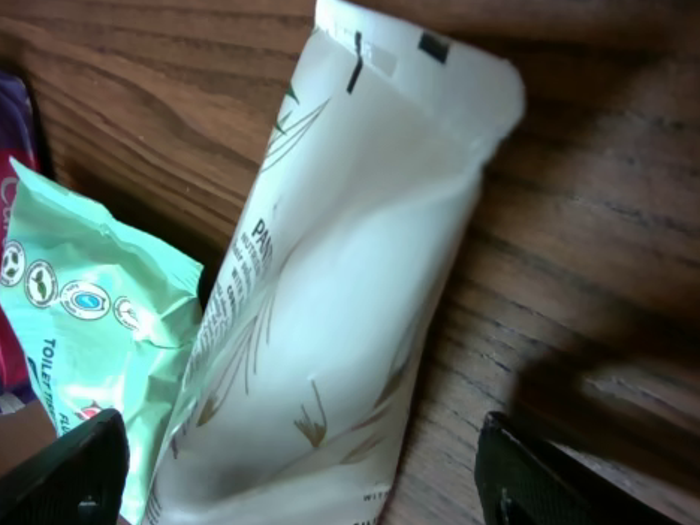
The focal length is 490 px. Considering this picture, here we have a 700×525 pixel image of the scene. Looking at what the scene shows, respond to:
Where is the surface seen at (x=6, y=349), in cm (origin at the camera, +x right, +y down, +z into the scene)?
(-12.9, 3.3, 16.9)

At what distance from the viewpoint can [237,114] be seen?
0.384 ft

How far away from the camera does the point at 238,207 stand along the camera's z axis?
125mm

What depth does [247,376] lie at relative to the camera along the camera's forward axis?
8.1 centimetres

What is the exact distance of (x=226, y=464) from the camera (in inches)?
3.35

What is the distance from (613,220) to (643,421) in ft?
0.119

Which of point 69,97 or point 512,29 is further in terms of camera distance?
point 69,97

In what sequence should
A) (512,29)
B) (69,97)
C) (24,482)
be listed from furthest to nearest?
1. (69,97)
2. (512,29)
3. (24,482)

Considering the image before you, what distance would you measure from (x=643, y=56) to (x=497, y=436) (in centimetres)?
6.5

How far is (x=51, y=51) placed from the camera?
150 mm

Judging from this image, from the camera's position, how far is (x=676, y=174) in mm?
77

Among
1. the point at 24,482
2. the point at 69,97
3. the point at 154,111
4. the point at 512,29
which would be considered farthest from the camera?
the point at 69,97

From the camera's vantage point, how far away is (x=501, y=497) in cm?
8.7

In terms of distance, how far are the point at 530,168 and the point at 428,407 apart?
0.188ft

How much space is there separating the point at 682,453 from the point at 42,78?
0.662ft

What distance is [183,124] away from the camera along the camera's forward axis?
12.8cm

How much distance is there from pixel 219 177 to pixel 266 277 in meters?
0.058

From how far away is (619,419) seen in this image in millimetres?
92

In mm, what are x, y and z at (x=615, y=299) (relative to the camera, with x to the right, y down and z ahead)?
(44, 6, 87)

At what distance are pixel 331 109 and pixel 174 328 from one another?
0.284ft

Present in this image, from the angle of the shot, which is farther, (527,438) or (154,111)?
(154,111)

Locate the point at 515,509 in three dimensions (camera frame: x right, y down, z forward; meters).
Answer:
(0.027, 0.041, 0.083)
